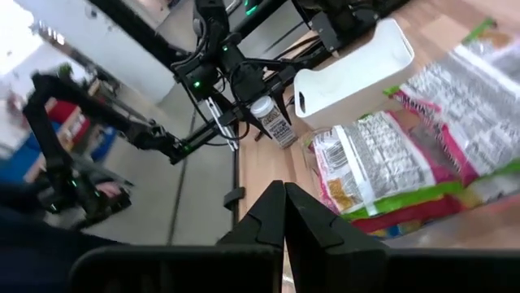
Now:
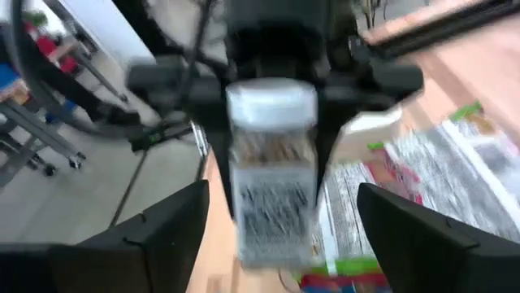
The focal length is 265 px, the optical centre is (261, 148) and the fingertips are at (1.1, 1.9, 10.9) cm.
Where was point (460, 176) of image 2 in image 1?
[481, 93]
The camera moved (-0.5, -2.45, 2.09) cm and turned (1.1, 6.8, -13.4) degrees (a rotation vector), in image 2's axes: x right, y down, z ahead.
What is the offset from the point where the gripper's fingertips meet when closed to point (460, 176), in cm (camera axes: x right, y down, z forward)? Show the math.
Same point in image 1: (481, 93)
Lens distortion: small
Without the rotation = (481, 93) rotated by (-1.1, -6.8, 13.4) degrees = (438, 147)
Shift in y = 147 - 176 = -29 px
Pixels from centre = 147 - 148 = -1 px
Depth = (focal length * move down - pixels from centre * move ahead) / shift = (265 * (-2.45) - (-1) * 2.09) / (-29) = (-649.25 - (-2.09)) / (-29) = -647.16 / (-29) = 22.3 cm
Right of the camera: about 17.0 cm
Down from the camera: about 2.4 cm
From the fingertips = (right, down, depth) - fingertips = (17.0, 2.4, 22.3) - (1.1, 1.9, 10.9) = (15.9, 0.5, 11.4) cm
Between the fingers? no
